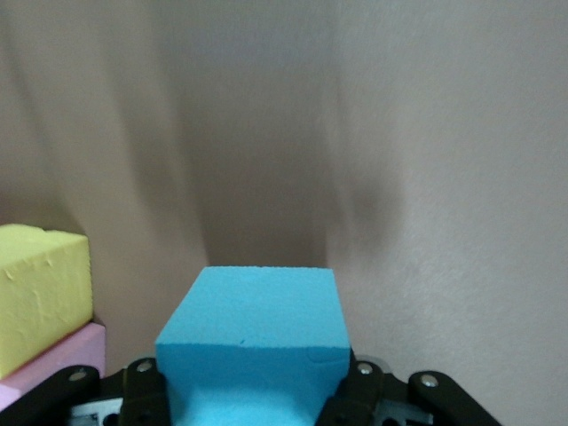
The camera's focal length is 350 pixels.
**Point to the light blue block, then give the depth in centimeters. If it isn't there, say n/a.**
(253, 329), 10.8 cm

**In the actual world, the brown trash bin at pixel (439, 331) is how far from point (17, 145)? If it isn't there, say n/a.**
n/a

